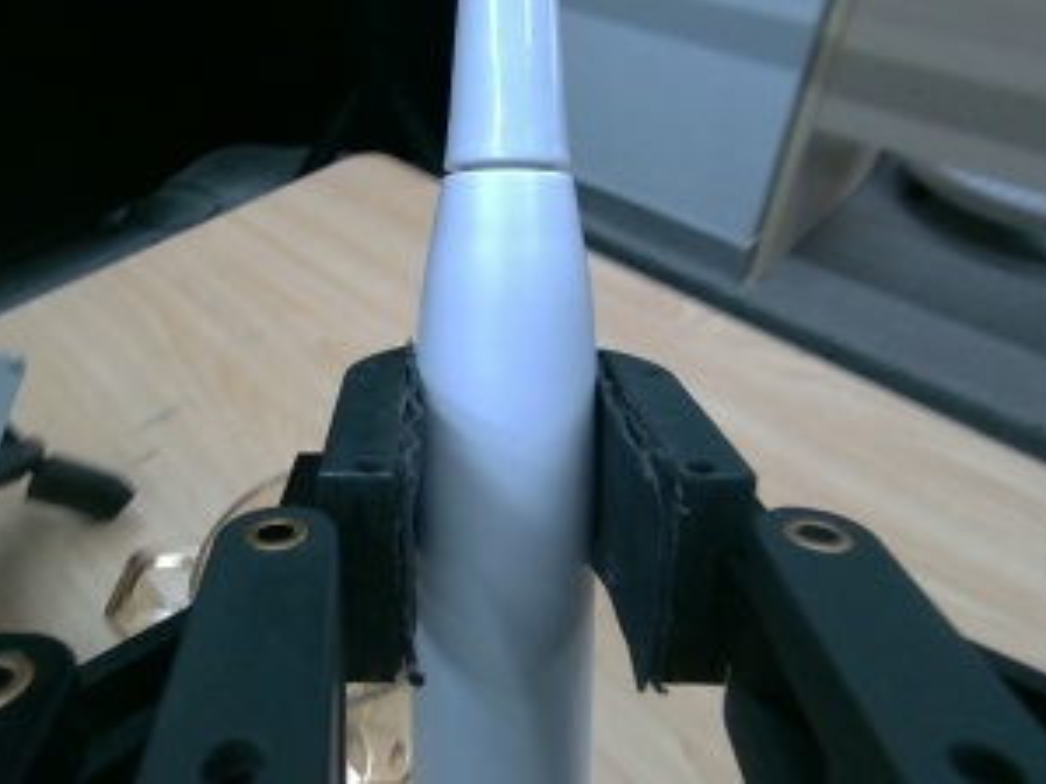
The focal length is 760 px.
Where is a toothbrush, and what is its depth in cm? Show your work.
Position in the image: (505, 341)
Opposite edges: (421, 364), (592, 364)
Apparent size = 592 - 421 = 171 px
Actual size ~ 2.1 cm
Distance from the camera = focal length * actual size / apparent size = 760 * 2.1 / 171 = 9.3 cm
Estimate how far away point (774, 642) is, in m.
0.06
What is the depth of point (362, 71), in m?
1.44
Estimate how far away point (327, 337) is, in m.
0.44
